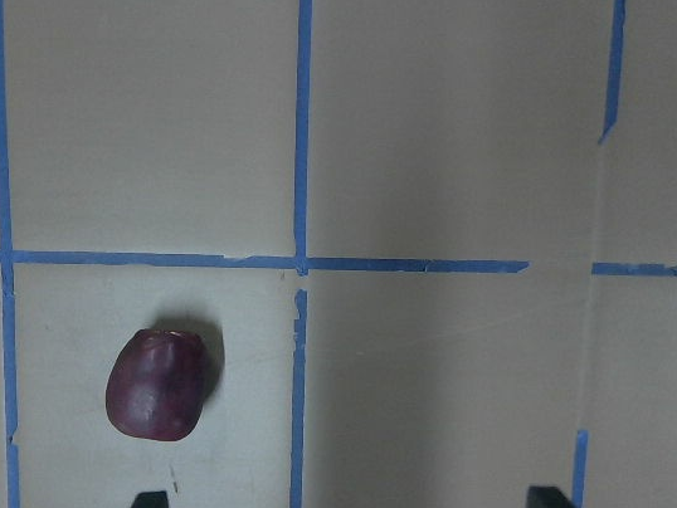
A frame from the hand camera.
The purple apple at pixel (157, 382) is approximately 7.1 cm in width.
